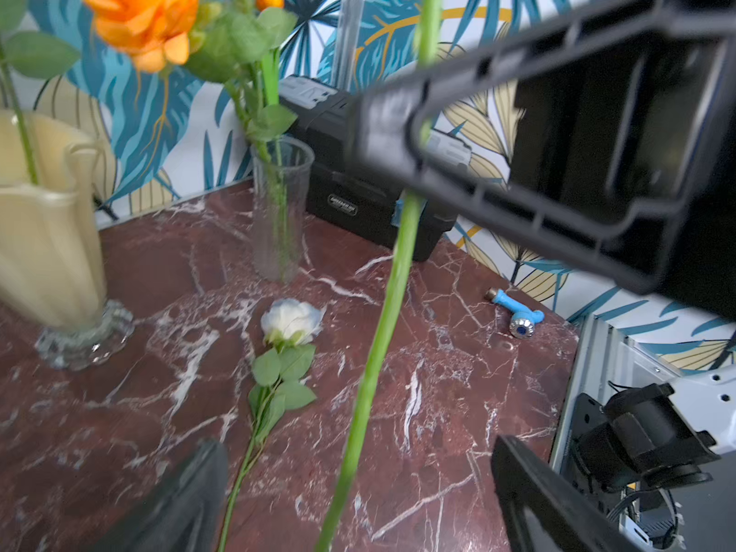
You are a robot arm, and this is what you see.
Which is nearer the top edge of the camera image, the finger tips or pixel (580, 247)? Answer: Pixel (580, 247).
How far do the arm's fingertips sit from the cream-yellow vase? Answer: 297 mm.
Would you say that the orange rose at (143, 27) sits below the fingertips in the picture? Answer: No.
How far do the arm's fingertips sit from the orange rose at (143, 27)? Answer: 244 mm.
